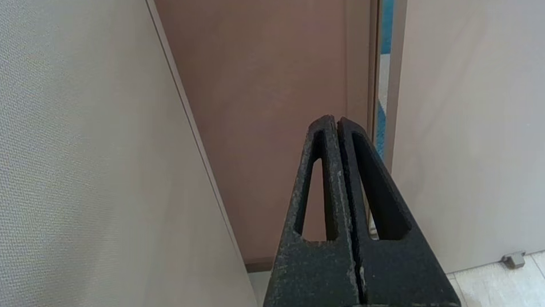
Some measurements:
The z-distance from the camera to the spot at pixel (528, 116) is 550 millimeters.
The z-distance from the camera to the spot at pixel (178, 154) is 470 millimeters.
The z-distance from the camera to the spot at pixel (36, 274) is 219 millimeters.
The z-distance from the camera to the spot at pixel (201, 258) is 514 millimeters.
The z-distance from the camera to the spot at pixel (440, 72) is 490 millimeters.
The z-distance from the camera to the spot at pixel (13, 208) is 208 millimeters.
